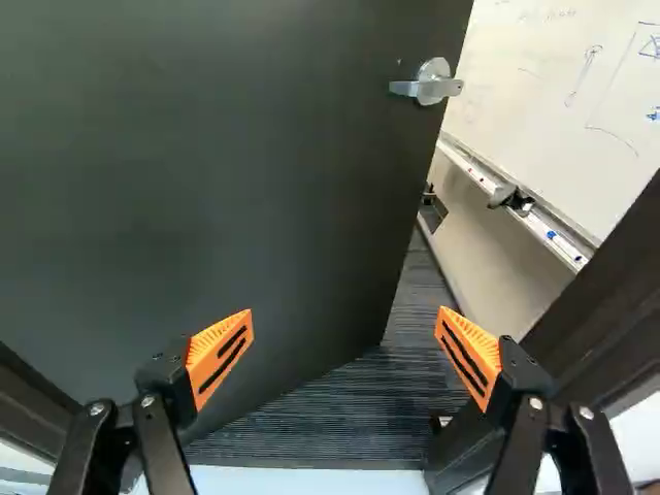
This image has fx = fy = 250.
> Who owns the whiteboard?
Can't tell from the photo
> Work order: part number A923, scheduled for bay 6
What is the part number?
A923
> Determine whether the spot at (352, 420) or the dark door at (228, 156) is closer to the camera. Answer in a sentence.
The spot at (352, 420) and the dark door at (228, 156) differ in depth, and the closer of them is the dark door at (228, 156).
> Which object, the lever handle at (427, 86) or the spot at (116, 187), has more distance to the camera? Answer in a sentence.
Depth comparison of the lever handle at (427, 86) and the spot at (116, 187): the farther is the lever handle at (427, 86).
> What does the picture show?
A gripper with two orange-tipped fingers faces an open dark door with a silver handle, with a whiteboard and dark striped carpet beyond it.
